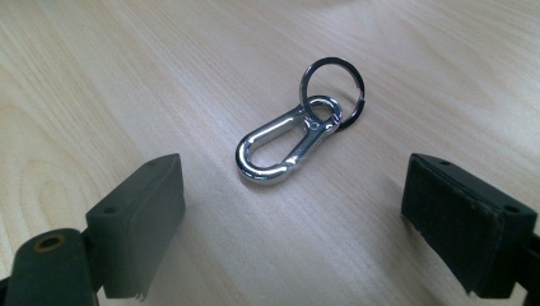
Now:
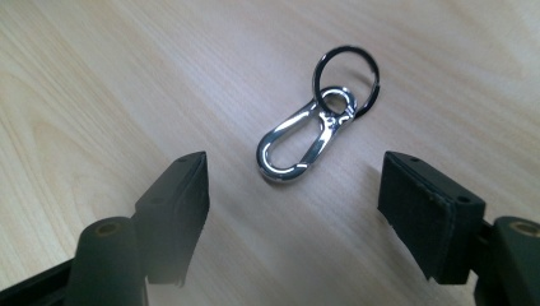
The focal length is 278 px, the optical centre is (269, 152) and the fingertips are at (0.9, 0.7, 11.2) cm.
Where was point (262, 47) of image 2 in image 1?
[253, 61]
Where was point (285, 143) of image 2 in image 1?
[267, 146]
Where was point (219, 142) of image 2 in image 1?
[198, 139]
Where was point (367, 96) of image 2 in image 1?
[353, 108]
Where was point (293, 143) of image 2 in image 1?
[274, 147]
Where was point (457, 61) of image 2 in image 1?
[435, 91]
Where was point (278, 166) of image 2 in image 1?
[257, 166]
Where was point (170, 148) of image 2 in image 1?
[144, 141]
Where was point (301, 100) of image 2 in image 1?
[286, 109]
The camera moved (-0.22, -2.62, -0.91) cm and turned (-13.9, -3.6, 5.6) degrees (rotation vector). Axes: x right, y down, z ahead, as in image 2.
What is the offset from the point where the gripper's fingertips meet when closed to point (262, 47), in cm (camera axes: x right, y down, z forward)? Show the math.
Same point in image 1: (253, 61)
Lens distortion: small
With the camera's turn undone = (253, 61) rotated by (13.9, 3.6, -5.6) degrees = (256, -20)
Shift in y = -20 - 47 = -67 px
Pixels from centre = -20 - 152 = -172 px
Depth = (focal length * move down - pixels from centre * move ahead) / shift = (278 * (-2.62) - (-172) * (-0.91)) / (-67) = (-728.36 - 156.52) / (-67) = -884.88 / (-67) = 13.2 cm
Right of the camera = (x - centre x) * depth / focal length = (262 - 269) * 13.2 / 278 = -0.3 cm
Down from the camera = (y - centre y) * depth / focal length = (47 - 152) * 13.2 / 278 = -5.0 cm
Offset = (right, down, depth) - fingertips = (-0.3, -5.0, 13.2) - (0.9, 0.7, 11.2) = (-1.2, -5.7, 2.0) cm
Between the fingers? no
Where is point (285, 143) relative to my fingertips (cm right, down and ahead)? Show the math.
Same point in image 1: (267, 146)
Lens distortion: small
With the camera's turn undone = (267, 146) rotated by (13.9, 3.6, -5.6) degrees = (281, 76)
Shift in y = 76 - 143 = -67 px
Pixels from centre = 76 - 152 = -76 px
Depth = (focal length * move down - pixels from centre * move ahead) / shift = (278 * (-2.62) - (-76) * (-0.91)) / (-67) = (-728.36 - 69.16) / (-67) = -797.52 / (-67) = 11.9 cm
Right of the camera = (x - centre x) * depth / focal length = (285 - 269) * 11.9 / 278 = 0.7 cm
Down from the camera = (y - centre y) * depth / focal length = (143 - 152) * 11.9 / 278 = -0.4 cm
Offset = (right, down, depth) - fingertips = (0.7, -0.4, 11.9) - (0.9, 0.7, 11.2) = (-0.2, -1.1, 0.7) cm
Between the fingers? maybe
